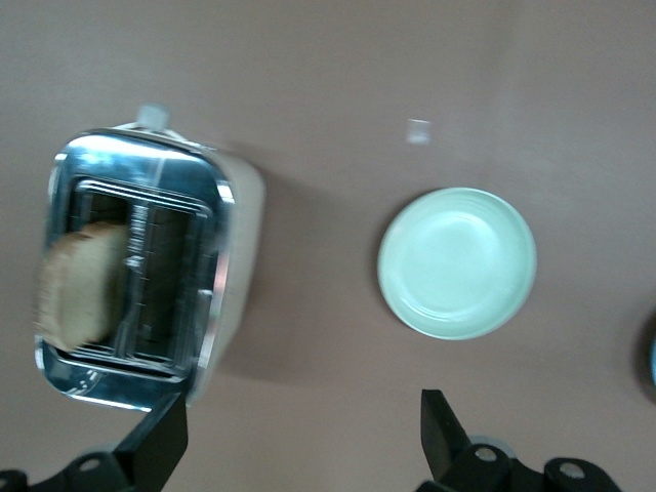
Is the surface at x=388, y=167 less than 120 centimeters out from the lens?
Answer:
yep
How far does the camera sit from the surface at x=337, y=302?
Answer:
0.534 meters
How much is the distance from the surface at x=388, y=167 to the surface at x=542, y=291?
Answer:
0.273 meters
